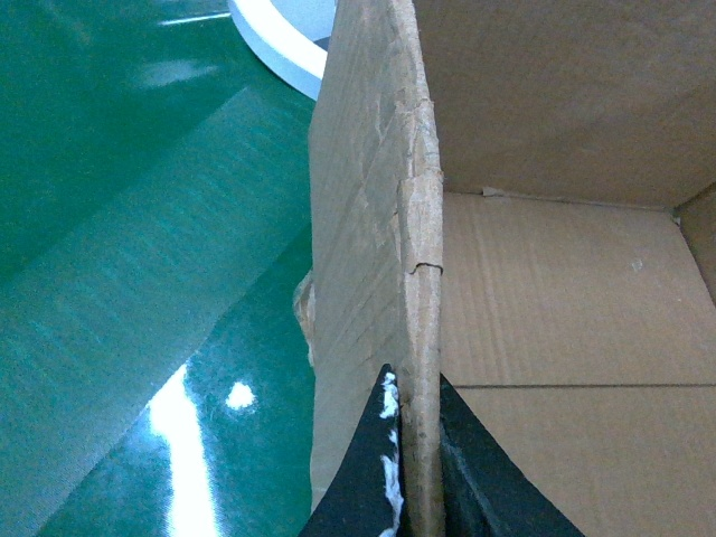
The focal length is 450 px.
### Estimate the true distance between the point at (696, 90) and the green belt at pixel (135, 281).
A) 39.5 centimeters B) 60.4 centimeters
A

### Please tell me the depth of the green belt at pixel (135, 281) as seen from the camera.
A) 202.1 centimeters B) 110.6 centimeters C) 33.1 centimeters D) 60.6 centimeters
C

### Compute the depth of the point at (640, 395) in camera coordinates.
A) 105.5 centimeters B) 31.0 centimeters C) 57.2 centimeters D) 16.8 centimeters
B

